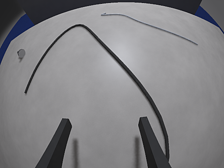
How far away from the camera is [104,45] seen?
15.2 centimetres

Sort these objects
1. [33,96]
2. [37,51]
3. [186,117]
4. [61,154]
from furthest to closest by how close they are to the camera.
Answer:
[37,51] → [33,96] → [186,117] → [61,154]

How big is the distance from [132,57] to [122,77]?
39 mm

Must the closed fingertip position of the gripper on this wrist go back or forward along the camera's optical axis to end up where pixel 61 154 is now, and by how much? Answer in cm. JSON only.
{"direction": "back", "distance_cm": 3.3}

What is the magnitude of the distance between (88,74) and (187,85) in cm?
16.6

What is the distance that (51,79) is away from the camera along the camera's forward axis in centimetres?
14.4

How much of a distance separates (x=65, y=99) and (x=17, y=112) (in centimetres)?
14.2

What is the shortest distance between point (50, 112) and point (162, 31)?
0.270 m

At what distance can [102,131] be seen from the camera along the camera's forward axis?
11.4cm

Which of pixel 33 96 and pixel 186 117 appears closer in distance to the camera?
pixel 186 117

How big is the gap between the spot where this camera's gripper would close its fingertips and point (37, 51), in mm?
227

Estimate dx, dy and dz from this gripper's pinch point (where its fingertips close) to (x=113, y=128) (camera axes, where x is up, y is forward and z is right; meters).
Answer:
(-0.018, 0.024, 0.011)

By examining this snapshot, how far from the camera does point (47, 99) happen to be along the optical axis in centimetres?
13.3

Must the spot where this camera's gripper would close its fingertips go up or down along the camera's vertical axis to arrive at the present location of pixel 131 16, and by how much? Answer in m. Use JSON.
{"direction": "up", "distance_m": 0.207}

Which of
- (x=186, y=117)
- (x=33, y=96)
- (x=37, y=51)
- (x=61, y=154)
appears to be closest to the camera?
(x=61, y=154)

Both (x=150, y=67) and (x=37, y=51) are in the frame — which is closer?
(x=150, y=67)

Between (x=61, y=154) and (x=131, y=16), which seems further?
(x=131, y=16)

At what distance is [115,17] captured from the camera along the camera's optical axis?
0.614 feet

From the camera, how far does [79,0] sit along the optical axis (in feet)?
1.109

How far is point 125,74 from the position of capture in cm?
13.8

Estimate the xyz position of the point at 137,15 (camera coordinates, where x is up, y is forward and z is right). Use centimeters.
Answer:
(17.1, 18.9, 6.4)

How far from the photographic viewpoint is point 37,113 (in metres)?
0.125

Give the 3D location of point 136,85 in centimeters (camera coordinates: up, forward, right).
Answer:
(-0.3, 13.1, 3.5)

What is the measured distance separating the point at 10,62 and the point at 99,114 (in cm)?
34.8

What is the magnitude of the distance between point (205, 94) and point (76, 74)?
0.237 meters

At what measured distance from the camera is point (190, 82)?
12.7cm

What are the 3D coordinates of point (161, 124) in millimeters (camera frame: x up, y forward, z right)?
(-54, 108, 66)
